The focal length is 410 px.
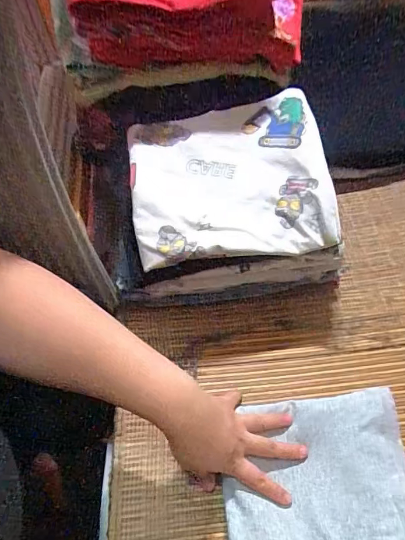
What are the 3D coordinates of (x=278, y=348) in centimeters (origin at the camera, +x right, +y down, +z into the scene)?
(9.6, 10.5, 49.5)

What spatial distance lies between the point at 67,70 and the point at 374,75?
39.7 centimetres

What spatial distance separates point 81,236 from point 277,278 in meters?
0.229

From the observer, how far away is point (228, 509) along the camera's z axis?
1.204 ft

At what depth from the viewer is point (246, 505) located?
36.4cm

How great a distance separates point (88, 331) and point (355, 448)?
0.939 feet

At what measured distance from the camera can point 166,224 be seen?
1.520 feet

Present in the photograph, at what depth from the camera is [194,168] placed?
0.499 metres

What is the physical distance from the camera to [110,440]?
0.426 metres

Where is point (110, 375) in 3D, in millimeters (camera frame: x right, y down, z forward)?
(-74, 91, 328)

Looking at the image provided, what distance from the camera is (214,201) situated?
48.0cm

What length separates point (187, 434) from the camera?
0.342 meters

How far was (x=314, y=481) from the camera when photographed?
15.00 inches

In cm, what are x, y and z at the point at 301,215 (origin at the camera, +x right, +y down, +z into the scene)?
(10.9, -4.9, 45.9)

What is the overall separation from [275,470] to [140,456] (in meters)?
0.144

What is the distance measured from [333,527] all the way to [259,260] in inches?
11.21

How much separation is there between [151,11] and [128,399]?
0.374m

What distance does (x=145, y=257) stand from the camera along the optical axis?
45.0 cm
